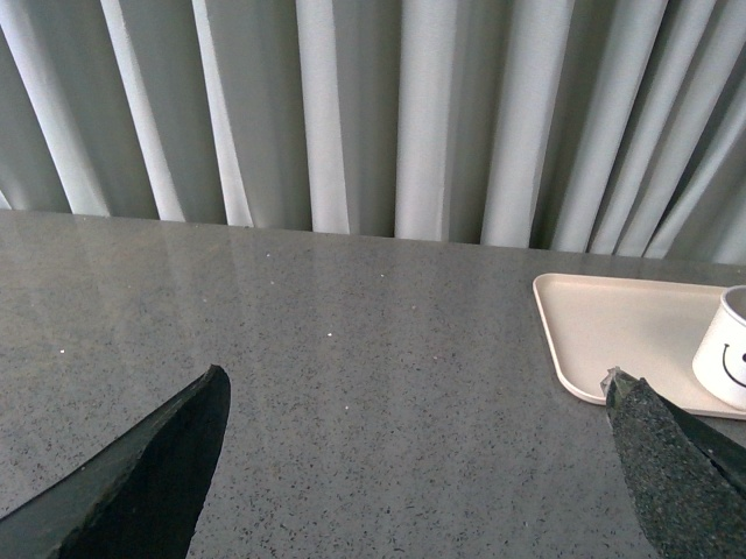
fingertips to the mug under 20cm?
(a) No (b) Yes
a

